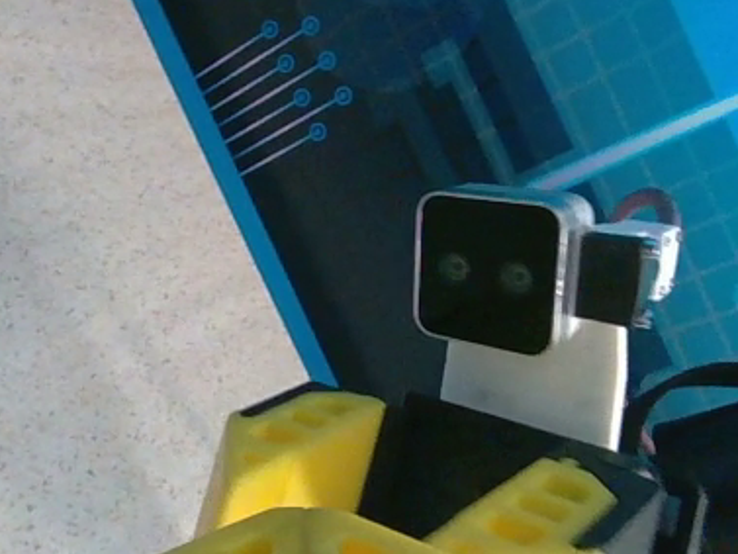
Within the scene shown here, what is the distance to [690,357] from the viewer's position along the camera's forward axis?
67.0cm

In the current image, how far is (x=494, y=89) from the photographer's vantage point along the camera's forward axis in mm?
676

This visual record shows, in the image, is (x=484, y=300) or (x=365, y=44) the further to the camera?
(x=365, y=44)

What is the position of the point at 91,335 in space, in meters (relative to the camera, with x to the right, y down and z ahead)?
(-0.188, 0.040, 0.501)

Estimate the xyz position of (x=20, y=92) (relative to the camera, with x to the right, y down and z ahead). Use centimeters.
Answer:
(-25.2, -13.3, 52.7)

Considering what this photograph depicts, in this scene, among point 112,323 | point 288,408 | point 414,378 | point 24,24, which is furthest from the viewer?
point 414,378

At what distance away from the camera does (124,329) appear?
0.53 m

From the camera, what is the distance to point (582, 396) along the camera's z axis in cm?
21.0

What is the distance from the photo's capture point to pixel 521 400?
21.7 cm

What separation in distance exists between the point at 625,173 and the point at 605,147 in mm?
27

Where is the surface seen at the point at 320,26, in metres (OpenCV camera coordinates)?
(-0.047, -0.237, 0.718)

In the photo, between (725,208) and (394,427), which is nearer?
(394,427)

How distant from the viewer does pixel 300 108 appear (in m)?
0.74

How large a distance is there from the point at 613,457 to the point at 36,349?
375mm

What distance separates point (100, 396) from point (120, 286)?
9.1 cm

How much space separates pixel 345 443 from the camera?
18.7 centimetres

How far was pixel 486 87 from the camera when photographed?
0.68 metres

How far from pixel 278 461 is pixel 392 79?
58.6cm

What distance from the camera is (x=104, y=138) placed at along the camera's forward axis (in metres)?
0.59

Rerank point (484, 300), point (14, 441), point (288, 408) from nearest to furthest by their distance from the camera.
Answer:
point (288, 408) → point (484, 300) → point (14, 441)

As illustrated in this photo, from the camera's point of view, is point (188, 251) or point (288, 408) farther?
point (188, 251)

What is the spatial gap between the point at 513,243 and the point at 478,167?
49.9 cm

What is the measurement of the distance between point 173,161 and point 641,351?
440mm
